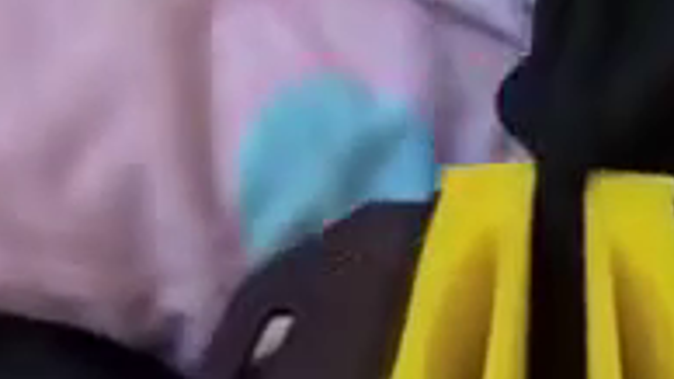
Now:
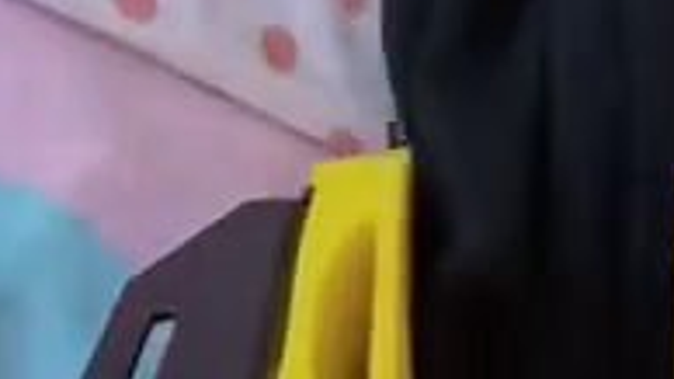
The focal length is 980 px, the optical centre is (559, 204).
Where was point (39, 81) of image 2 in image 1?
[393, 37]
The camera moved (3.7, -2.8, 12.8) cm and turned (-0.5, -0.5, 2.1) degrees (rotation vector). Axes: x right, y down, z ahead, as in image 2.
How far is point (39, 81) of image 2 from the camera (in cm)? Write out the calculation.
In image 1: (393, 37)
Lens distortion: too large to triangulate
Depth ≈ 14.4 cm
